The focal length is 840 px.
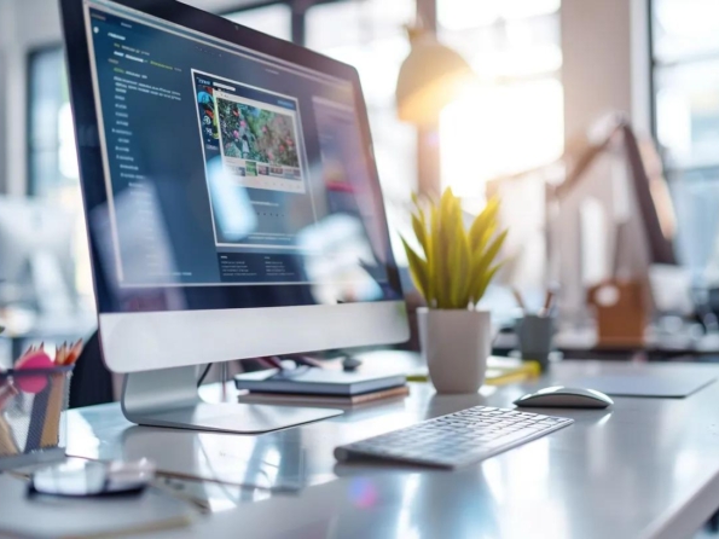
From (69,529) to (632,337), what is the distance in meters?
2.26

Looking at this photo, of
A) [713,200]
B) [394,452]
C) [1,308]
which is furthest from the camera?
[1,308]

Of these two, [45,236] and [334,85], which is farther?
[45,236]

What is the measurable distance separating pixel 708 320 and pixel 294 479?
105 inches

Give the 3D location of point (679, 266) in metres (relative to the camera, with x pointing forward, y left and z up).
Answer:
(3.01, -1.15, 0.01)

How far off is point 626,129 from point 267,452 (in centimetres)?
246

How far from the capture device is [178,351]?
830 millimetres

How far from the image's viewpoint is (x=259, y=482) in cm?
59

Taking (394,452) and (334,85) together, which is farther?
(334,85)

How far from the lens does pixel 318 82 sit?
113cm

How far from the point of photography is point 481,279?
1194 millimetres

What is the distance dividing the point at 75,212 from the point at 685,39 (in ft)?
15.7

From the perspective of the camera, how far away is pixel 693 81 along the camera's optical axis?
199 inches

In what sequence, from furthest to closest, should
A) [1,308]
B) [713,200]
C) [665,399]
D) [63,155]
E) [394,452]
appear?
[63,155], [1,308], [713,200], [665,399], [394,452]

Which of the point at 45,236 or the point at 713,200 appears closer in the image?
the point at 713,200

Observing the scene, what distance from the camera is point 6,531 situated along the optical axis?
1.52 feet

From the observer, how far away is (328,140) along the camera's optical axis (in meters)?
1.12

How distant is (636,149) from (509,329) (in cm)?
96

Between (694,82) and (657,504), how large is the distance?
505 cm

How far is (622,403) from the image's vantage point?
3.43ft

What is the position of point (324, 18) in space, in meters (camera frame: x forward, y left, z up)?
(6.44, 0.27, 1.93)

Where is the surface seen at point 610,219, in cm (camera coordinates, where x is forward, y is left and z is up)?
(284, -85, 17)

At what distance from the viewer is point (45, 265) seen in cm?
663
